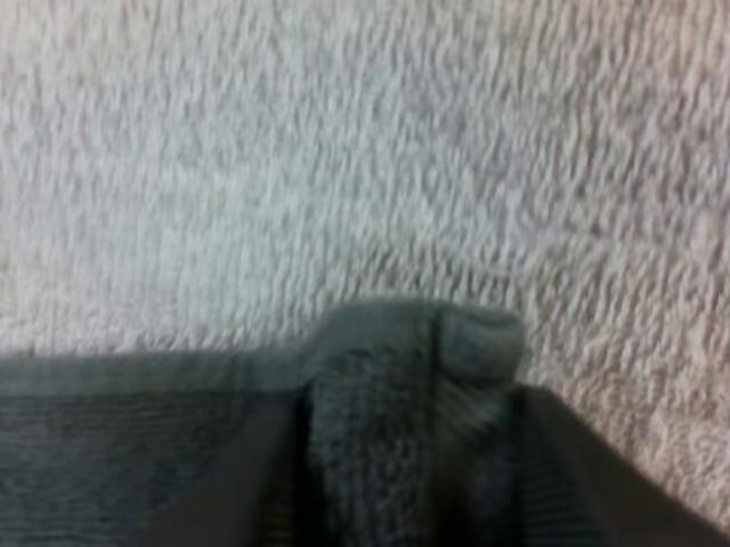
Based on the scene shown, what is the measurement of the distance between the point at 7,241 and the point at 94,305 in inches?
0.81

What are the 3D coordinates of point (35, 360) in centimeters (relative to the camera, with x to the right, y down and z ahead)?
(-6.7, 1.5, 13.9)

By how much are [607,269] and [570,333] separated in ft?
0.041

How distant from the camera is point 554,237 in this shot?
0.387ft

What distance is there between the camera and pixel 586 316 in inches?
4.69

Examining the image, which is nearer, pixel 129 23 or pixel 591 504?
pixel 591 504

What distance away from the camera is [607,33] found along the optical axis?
0.367ft

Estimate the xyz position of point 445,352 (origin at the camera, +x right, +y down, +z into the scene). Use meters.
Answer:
(0.012, 0.011, 0.115)

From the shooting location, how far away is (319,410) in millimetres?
110

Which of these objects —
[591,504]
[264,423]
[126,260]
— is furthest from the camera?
[126,260]

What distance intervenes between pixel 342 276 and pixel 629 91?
0.056 meters

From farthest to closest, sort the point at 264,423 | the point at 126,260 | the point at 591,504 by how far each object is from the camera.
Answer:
the point at 126,260 → the point at 264,423 → the point at 591,504

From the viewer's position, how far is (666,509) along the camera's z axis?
75 millimetres

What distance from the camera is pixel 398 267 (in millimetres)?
122

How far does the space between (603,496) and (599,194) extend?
5.5 cm

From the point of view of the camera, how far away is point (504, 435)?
0.110 metres

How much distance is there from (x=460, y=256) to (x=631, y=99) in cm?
3.7

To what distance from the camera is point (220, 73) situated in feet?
0.399

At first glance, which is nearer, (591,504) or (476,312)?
(591,504)

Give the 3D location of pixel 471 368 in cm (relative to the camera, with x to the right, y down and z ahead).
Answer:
(1.6, 1.4, 11.5)

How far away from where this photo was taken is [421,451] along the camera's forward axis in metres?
0.102

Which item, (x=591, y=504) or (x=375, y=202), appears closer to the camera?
(x=591, y=504)
